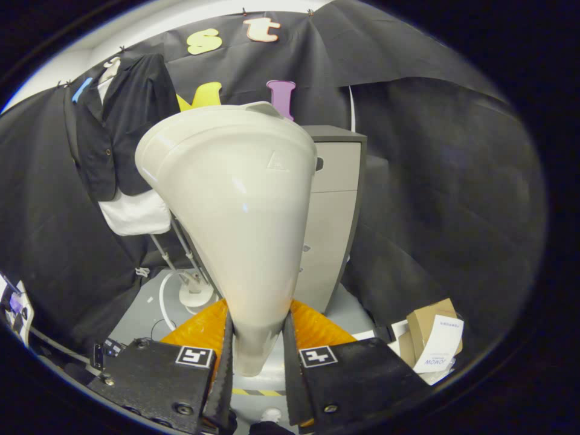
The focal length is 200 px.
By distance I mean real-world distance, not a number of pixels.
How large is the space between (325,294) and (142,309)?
4.171ft

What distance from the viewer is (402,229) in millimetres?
788

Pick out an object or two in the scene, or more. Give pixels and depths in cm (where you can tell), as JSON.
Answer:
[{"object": "black jacket", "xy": [123, 133], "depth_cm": 40.2}, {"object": "white shirt", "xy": [136, 214], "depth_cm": 53.4}, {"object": "cream garment steamer", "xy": [238, 206]}, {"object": "grey drawer cabinet", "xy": [331, 211], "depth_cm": 57.4}, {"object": "paper", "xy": [434, 338]}]

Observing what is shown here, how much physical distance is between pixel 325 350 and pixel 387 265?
0.983 m

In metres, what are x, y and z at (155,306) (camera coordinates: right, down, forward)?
(-0.921, 0.735, 0.988)

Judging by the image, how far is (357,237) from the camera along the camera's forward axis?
1121 millimetres

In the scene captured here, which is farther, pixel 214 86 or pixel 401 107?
pixel 214 86

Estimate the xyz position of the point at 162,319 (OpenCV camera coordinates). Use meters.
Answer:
(-0.802, 0.783, 0.896)

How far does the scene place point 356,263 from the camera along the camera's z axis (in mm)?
1149

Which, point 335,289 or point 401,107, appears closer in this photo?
point 401,107

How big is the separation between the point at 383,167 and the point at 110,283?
198.2 cm

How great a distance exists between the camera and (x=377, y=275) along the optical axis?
0.958 m

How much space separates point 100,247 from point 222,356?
1519mm

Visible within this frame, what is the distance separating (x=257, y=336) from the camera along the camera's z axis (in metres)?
0.093

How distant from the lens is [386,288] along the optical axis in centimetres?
89.1

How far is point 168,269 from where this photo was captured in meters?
1.354

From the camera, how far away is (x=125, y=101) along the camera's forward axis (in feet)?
1.120

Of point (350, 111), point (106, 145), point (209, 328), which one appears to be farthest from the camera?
point (350, 111)
